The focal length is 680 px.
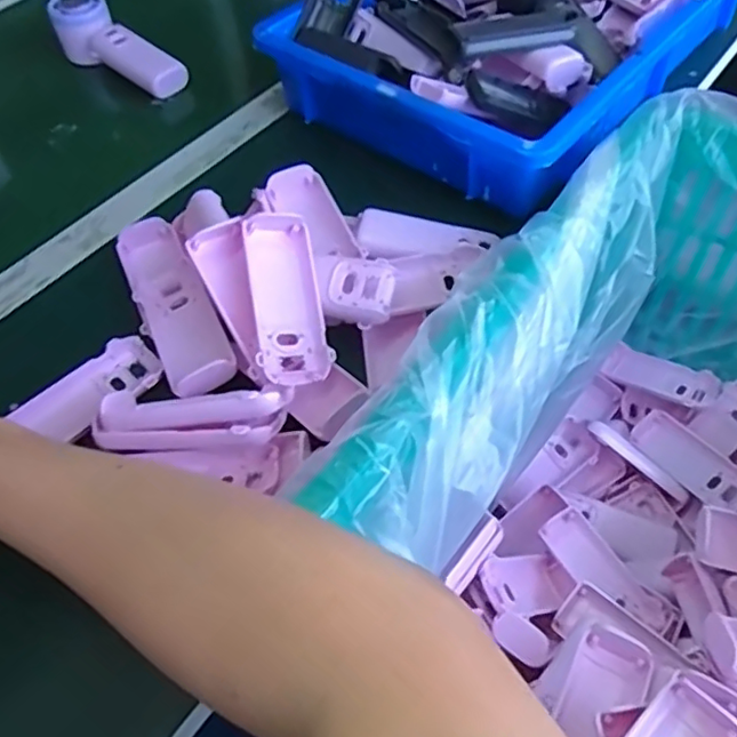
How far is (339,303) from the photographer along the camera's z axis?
43.4 cm

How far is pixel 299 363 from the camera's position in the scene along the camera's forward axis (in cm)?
43.1

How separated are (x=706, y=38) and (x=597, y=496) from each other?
0.455 meters

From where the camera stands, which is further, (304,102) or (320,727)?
(304,102)

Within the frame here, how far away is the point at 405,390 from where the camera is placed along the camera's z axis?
359 millimetres

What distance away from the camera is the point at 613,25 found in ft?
1.923

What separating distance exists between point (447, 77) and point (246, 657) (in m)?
0.473

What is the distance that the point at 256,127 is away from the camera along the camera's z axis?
621mm

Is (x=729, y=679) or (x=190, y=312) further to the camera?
(x=190, y=312)

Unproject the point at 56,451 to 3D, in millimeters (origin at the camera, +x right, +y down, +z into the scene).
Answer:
(-141, 37, 315)

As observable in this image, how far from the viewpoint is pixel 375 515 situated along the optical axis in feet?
1.104

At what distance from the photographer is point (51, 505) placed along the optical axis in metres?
0.298

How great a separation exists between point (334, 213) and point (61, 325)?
22.5 centimetres

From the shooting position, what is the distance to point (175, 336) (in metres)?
0.458

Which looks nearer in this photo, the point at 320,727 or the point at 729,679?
the point at 320,727

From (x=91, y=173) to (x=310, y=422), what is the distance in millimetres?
442

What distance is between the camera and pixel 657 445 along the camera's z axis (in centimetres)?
62.6

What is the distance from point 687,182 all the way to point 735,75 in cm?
68.4

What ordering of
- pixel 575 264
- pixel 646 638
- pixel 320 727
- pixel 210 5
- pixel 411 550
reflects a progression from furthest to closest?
1. pixel 210 5
2. pixel 646 638
3. pixel 575 264
4. pixel 411 550
5. pixel 320 727

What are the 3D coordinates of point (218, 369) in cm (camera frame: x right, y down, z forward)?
(-9.2, 0.0, 42.2)

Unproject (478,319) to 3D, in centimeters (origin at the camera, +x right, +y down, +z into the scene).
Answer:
(6.1, -2.8, 37.7)

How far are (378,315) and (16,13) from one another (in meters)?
0.737

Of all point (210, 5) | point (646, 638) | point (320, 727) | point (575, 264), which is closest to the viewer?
point (320, 727)
